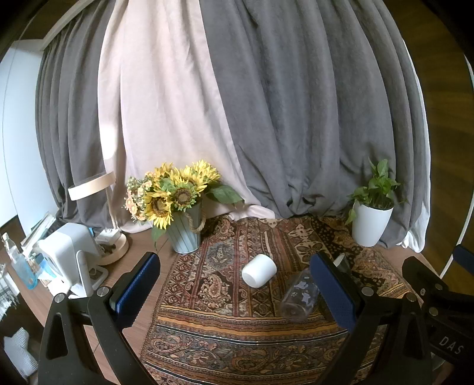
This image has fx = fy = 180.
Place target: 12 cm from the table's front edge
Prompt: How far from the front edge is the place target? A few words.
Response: 12 cm

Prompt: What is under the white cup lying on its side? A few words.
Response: A patterned cloth

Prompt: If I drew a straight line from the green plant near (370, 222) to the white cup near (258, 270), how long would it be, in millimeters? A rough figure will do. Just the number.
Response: 367

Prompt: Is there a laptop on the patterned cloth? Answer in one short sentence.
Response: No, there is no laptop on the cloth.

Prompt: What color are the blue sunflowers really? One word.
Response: Yellow

